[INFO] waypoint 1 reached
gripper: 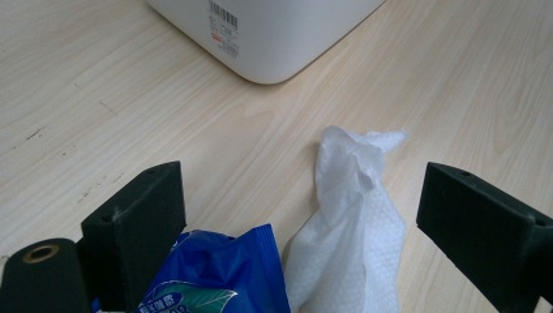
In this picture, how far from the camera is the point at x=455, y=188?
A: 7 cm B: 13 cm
A: 7 cm
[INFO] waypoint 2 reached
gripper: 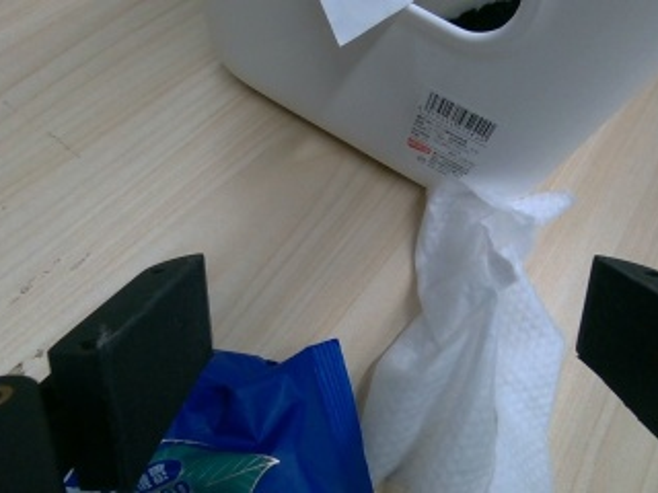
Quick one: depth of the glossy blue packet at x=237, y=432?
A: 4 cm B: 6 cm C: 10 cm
C: 10 cm
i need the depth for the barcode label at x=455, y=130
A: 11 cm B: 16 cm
B: 16 cm
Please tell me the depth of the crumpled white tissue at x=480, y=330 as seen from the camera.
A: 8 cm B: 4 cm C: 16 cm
C: 16 cm
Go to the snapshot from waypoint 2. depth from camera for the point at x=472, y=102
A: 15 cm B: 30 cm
A: 15 cm
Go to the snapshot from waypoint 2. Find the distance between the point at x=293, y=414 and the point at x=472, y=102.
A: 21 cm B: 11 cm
B: 11 cm
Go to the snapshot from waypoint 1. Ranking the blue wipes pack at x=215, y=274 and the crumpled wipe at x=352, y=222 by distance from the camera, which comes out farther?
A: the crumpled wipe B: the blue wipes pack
A: the crumpled wipe
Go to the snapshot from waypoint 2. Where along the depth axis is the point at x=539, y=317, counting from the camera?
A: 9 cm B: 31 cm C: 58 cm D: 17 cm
D: 17 cm
